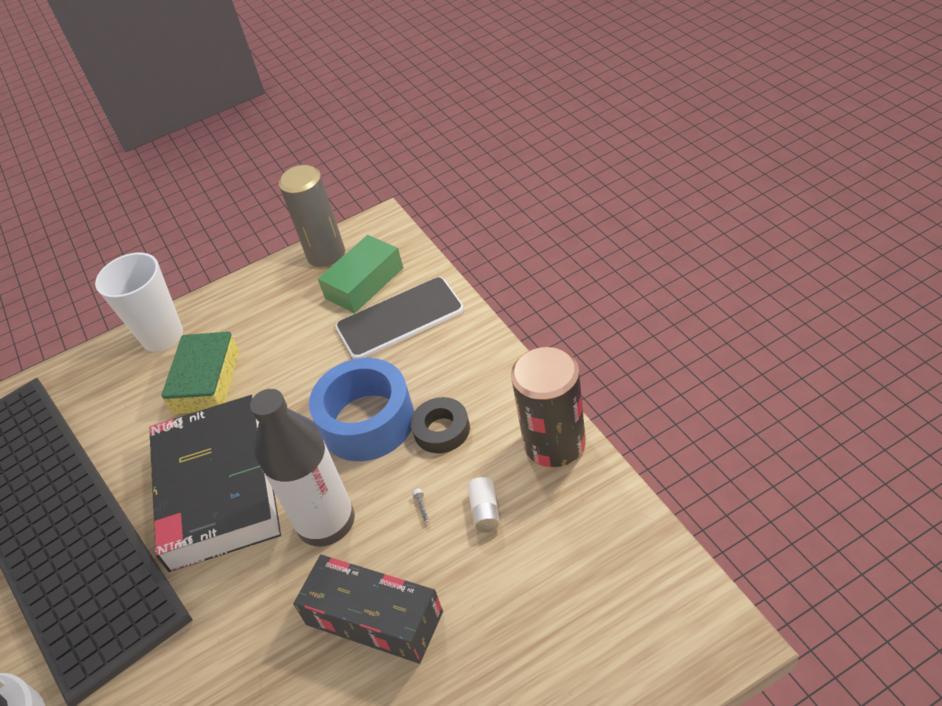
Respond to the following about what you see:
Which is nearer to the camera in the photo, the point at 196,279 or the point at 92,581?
the point at 92,581

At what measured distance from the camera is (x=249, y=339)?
1169 millimetres

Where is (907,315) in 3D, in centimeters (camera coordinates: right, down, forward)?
(87.7, -7.5, 187.8)

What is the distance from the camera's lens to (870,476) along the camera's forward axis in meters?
1.648

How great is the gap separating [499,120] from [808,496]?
4.498ft

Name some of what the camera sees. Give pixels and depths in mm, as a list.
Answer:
- cup [142, 303]: 1110 mm
- phone [399, 318]: 1143 mm

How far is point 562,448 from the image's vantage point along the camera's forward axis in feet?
3.095

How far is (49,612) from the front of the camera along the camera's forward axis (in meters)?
0.926

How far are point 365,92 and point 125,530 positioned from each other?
200.3cm

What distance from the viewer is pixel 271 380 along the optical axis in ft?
3.660

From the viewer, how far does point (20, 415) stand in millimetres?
1116

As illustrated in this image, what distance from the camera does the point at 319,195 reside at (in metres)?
1.160

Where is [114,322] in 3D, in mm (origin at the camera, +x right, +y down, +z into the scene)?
(-852, -74, 2229)

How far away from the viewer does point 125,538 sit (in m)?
0.972

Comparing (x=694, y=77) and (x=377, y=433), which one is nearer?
(x=377, y=433)

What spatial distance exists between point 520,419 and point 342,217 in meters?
1.531

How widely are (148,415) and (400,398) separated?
0.325 m

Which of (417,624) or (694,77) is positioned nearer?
(417,624)
